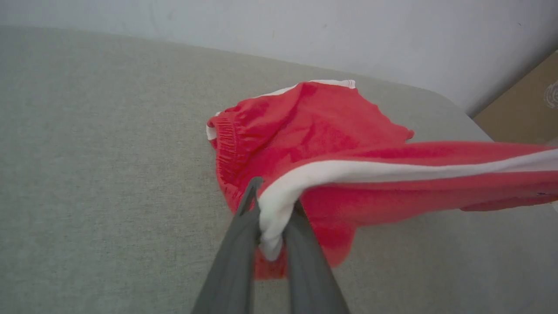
The offset in depth of the point at (402, 25) relative to the point at (118, 100) is 13.4 in.
The picture puts the point at (408, 35) at a depth of 23.5 in.
The z-distance from the camera to the point at (137, 42) is 12.6 in.
